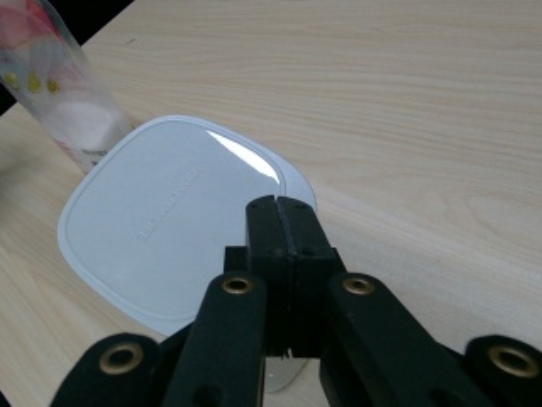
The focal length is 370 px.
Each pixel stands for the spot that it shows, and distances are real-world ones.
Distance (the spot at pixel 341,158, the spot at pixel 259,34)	0.22 m
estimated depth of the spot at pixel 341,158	0.28 m
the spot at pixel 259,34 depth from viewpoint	0.42 m
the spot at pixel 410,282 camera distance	0.21 m
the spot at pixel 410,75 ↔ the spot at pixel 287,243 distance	0.28 m
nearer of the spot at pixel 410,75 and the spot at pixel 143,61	the spot at pixel 410,75
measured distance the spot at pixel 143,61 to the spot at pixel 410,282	0.42 m
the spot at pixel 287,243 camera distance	0.08 m
